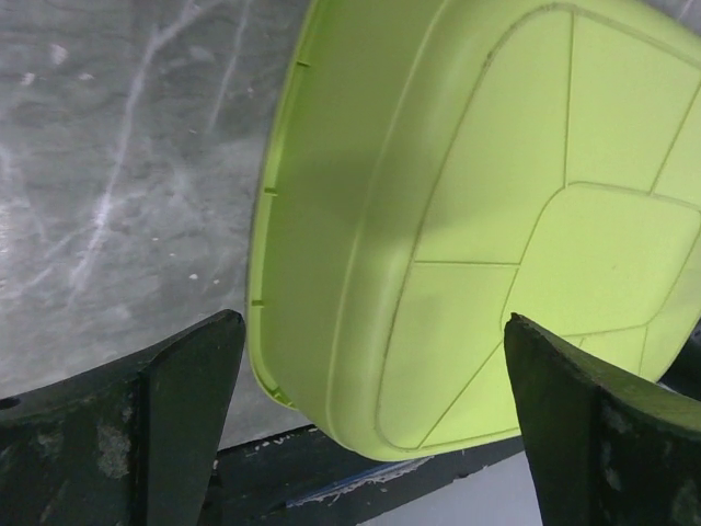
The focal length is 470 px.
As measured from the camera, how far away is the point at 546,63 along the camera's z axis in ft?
0.556

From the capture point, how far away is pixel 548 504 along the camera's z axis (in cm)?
10.3

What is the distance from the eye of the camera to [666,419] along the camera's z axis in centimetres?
6.5

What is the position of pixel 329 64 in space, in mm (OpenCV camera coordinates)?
(-8, -81, 194)

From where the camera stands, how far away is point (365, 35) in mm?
179

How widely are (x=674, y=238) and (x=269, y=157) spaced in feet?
0.796

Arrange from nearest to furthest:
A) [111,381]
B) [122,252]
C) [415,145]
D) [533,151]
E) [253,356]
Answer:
[111,381] < [415,145] < [533,151] < [122,252] < [253,356]

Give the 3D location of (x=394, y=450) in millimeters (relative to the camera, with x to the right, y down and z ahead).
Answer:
(22, 92, 230)

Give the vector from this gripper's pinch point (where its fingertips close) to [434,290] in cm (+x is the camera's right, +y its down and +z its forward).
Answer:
(2.8, -0.7, 4.5)

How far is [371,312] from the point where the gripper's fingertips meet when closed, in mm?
38

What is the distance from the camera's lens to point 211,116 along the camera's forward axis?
20.4 centimetres

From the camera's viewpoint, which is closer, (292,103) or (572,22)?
(572,22)

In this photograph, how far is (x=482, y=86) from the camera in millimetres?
161

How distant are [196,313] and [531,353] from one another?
175 millimetres

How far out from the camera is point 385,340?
0.636ft

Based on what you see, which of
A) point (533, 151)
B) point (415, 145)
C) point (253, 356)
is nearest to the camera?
point (415, 145)

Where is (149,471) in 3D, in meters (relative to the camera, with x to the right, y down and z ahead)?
(-0.039, 0.041, 0.095)

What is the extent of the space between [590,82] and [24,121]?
0.705 ft

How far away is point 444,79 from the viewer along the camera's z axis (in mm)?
158

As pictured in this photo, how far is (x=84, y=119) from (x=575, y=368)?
0.188 m

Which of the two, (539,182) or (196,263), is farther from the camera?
(196,263)

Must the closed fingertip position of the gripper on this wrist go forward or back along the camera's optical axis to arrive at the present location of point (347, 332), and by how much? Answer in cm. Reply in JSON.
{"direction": "forward", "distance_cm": 4.6}

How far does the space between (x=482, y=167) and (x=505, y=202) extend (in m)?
0.023

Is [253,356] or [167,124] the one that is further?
[253,356]

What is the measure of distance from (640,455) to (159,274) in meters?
0.206

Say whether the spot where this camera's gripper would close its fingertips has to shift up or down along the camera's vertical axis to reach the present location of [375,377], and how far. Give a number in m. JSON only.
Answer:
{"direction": "down", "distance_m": 0.030}

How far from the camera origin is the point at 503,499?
1.599 ft
